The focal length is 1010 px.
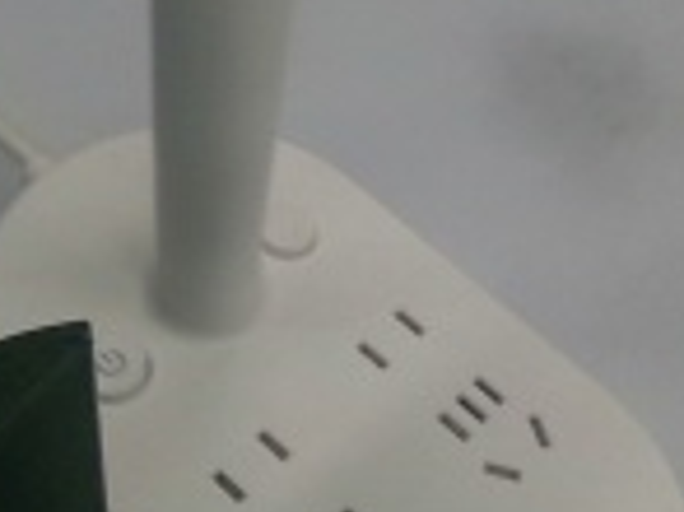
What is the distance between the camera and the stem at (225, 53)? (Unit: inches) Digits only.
6
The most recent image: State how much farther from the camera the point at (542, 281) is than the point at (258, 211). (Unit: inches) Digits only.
3
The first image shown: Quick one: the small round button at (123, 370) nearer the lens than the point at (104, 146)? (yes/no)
Yes
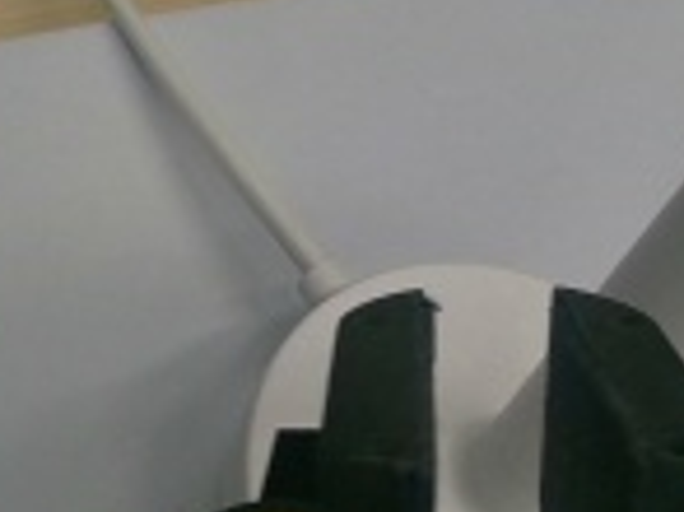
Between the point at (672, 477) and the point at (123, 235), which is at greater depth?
point at (123, 235)
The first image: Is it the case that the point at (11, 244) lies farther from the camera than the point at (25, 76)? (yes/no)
No
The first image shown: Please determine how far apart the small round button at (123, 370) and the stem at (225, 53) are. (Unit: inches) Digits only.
3
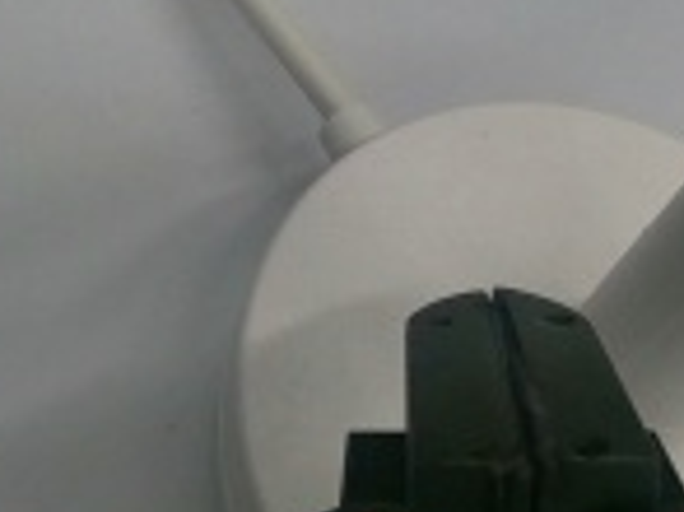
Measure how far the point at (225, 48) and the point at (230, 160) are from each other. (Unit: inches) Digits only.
1
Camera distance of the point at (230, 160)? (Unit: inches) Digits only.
7
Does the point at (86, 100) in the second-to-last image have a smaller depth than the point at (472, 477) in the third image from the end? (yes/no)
No
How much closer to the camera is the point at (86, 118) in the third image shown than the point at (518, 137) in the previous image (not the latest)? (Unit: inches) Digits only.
4
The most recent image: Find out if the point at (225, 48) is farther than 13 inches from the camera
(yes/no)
No
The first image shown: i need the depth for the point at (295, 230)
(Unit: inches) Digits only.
9
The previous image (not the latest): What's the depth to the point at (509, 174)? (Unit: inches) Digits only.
11
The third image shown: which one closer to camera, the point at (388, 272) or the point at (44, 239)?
point at (388, 272)
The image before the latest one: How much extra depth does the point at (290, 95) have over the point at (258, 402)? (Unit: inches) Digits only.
4
